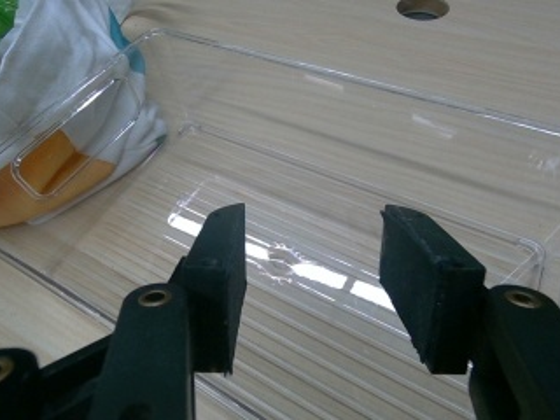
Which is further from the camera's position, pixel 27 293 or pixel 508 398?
pixel 27 293

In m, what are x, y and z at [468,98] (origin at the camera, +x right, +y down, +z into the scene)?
(0.143, -0.085, 0.288)

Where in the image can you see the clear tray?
[436,112]

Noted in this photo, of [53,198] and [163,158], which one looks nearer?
[53,198]

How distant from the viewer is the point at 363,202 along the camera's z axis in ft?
0.791

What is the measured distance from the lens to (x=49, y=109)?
0.660ft

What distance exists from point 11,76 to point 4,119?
0.021 metres

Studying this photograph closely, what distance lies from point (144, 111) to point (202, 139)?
45 mm

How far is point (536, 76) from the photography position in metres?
0.296

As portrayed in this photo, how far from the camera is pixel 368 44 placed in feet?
1.116

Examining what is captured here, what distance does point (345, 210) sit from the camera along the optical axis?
0.239m

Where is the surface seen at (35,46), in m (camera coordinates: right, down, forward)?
(-0.124, -0.083, 0.192)

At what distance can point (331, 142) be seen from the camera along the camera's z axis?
27.4 cm

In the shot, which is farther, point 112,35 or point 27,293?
point 112,35

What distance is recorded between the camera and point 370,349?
0.189m

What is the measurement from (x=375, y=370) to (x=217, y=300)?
138 millimetres

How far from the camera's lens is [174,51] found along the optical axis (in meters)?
0.362

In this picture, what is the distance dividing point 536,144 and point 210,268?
268mm
